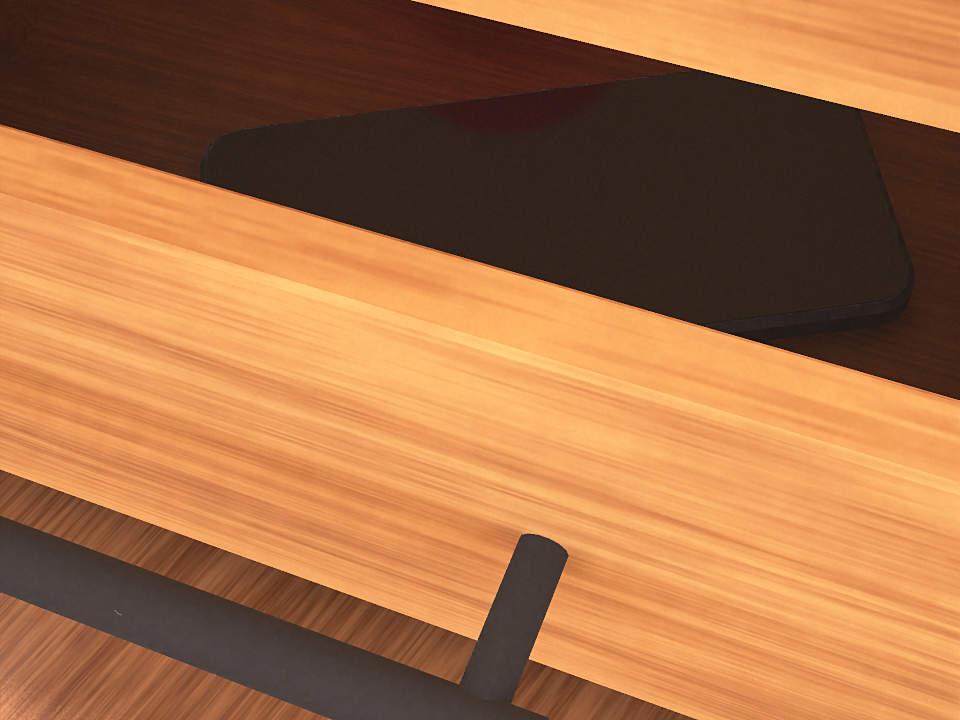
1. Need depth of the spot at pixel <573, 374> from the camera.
17 centimetres
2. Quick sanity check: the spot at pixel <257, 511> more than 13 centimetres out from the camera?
Yep
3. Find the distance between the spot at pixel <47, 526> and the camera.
30 centimetres
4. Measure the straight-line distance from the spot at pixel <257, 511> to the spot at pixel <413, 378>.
8 centimetres
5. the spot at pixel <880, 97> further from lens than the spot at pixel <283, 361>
Nope
